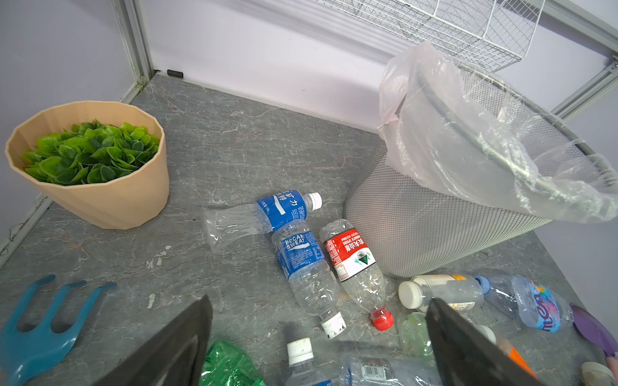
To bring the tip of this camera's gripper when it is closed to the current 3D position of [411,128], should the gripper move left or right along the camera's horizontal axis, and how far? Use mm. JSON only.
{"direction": "right", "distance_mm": 107}

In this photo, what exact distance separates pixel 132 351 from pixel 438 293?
0.436 meters

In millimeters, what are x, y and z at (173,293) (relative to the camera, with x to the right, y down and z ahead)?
(-190, 133, 297)

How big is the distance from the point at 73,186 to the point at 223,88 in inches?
18.49

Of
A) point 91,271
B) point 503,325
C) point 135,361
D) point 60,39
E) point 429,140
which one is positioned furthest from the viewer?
point 503,325

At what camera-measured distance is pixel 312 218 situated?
1.425ft

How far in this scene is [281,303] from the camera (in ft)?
1.084

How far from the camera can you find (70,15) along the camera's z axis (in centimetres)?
35.1

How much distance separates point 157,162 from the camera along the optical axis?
0.275 metres

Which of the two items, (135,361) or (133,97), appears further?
(133,97)

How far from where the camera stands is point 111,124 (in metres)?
0.295

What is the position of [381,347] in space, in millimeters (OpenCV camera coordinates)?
(106, 230, 338)

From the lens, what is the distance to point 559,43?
1.809 feet

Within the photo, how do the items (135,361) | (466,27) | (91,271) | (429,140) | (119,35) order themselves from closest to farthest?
(135,361) → (429,140) → (91,271) → (119,35) → (466,27)

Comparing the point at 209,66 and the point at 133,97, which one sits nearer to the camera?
the point at 133,97

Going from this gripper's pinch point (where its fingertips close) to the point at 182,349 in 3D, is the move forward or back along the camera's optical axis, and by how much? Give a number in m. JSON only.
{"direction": "back", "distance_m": 0.017}

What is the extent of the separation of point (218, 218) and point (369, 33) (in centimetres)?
52.7

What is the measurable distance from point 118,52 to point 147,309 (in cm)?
50.0

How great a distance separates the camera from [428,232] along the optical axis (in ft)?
0.989

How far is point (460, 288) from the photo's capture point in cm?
37.9

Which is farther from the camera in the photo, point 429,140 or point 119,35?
point 119,35

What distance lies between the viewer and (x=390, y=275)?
16.07 inches

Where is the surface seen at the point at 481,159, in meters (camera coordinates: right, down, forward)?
(0.151, -0.026, 0.195)

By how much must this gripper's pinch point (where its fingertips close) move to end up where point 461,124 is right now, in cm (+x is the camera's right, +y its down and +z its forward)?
(13.6, -10.7, 10.4)

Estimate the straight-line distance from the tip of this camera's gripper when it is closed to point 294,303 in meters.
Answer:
0.268

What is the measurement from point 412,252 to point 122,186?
0.398 metres

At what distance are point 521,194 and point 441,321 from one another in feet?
0.565
